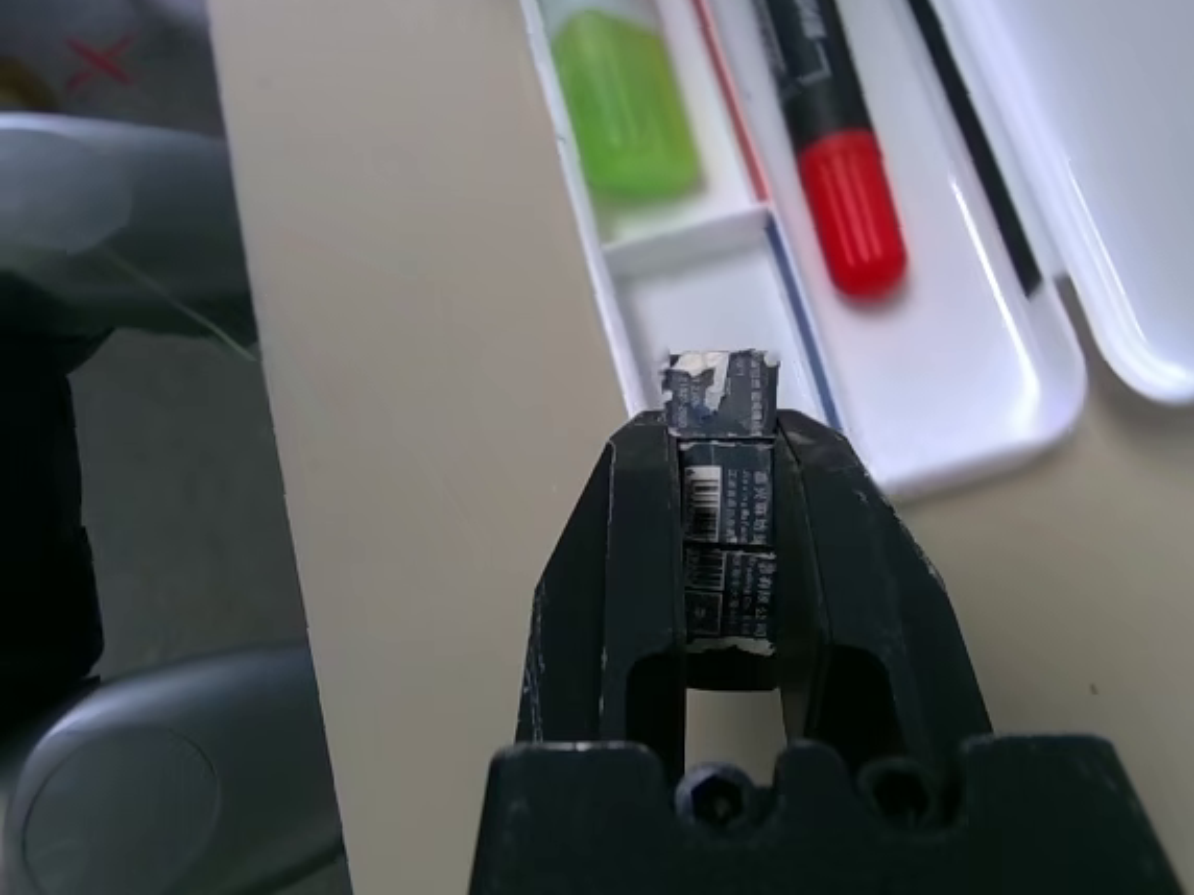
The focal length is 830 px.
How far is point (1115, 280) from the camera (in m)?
0.151
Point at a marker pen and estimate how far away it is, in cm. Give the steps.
Location: (846, 186)
Opposite edges: (782, 101), (856, 80)
Span in pixels = sqrt((856 - 782)^2 + (101 - 80)^2) = 77 px
Real span ≈ 1.6 cm
Depth = focal length * real span / span in pixels = 830 * 1.6 / 77 = 17.2 cm
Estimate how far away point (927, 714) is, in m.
0.072
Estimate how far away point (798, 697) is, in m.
0.088
